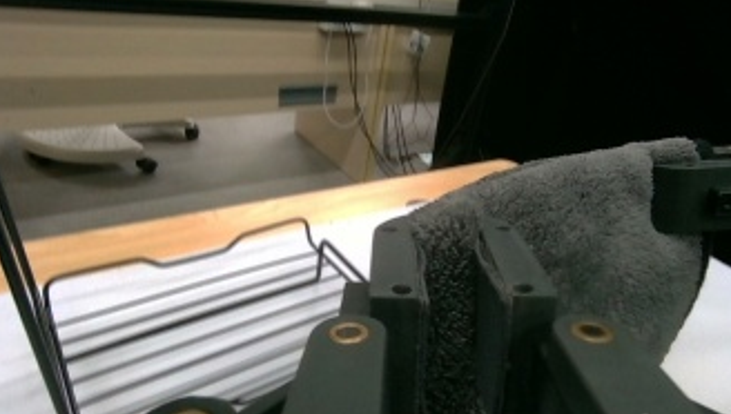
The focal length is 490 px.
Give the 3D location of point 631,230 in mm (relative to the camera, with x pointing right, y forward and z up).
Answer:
(91, 160, -8)

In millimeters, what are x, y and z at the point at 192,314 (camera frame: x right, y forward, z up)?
(-133, 378, -84)

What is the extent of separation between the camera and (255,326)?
37.5 cm

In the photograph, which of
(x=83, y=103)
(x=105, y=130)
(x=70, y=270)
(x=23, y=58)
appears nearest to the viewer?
(x=70, y=270)

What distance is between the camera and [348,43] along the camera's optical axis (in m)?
1.600

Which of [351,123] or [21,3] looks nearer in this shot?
[21,3]

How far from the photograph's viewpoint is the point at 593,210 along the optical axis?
153mm

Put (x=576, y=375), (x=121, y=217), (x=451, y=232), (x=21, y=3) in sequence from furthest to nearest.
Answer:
(x=121, y=217) → (x=21, y=3) → (x=451, y=232) → (x=576, y=375)

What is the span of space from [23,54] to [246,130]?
1.077 metres

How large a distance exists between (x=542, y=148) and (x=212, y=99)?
42.42 inches

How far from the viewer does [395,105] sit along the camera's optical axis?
178.9 centimetres

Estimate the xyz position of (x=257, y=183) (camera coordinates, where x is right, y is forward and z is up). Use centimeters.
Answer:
(-39.7, 182.4, 8.5)

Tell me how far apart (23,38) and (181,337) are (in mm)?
1144

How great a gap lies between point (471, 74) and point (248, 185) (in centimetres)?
87.3

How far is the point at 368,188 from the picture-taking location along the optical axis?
24.99 inches

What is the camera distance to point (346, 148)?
1935 mm

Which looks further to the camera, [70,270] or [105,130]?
[105,130]

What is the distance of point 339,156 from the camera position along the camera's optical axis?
199.8 centimetres

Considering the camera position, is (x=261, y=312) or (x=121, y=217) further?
(x=121, y=217)

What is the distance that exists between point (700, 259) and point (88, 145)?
6.012 feet

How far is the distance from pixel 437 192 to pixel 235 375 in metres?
0.389

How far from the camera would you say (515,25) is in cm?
140.8

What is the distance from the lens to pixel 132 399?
30.7cm
